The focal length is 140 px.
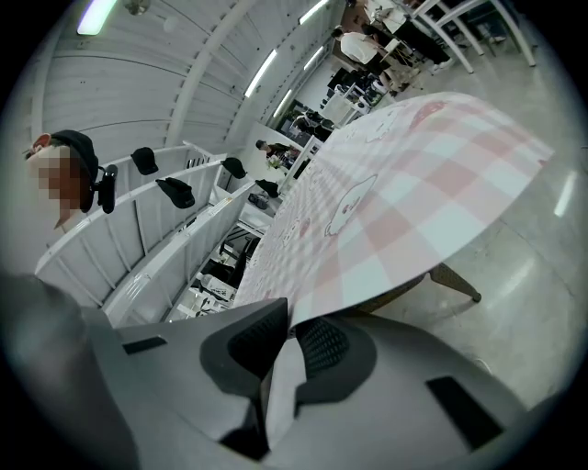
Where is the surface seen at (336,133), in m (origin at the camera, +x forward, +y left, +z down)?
(0.494, -0.174, -0.415)

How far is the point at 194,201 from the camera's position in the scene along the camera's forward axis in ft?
2.255

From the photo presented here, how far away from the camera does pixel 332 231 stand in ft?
0.509

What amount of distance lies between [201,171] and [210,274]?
4.067 feet

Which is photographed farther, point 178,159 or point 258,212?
point 258,212

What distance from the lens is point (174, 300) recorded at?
68.8 centimetres

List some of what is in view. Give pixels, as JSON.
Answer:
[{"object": "wicker table leg", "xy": [455, 280]}]

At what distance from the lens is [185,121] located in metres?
1.591

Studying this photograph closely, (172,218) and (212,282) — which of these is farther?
(172,218)

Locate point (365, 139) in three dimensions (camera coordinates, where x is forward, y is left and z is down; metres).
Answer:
(0.199, -0.122, -0.163)

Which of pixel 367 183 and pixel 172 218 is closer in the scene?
pixel 367 183

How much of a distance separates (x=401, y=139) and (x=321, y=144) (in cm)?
143.6

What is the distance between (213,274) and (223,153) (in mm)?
3476

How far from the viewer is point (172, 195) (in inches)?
22.87

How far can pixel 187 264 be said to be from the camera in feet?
2.416

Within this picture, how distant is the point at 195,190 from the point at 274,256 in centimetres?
120.7

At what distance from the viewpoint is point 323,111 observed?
1839mm

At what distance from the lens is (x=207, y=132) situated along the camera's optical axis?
237.4 cm
